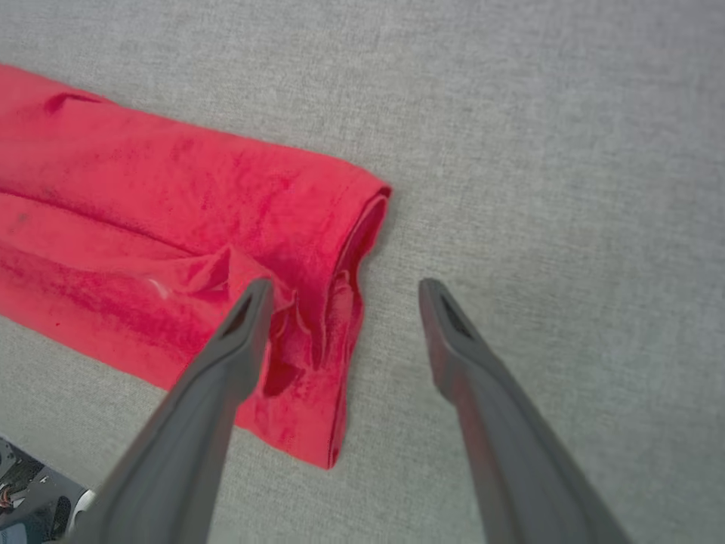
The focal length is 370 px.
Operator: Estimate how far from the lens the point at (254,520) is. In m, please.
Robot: Approximately 0.163 m.
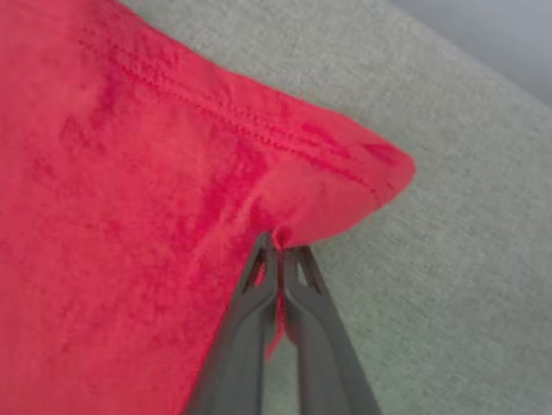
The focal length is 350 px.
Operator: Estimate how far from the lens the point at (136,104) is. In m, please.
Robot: Approximately 0.133 m.
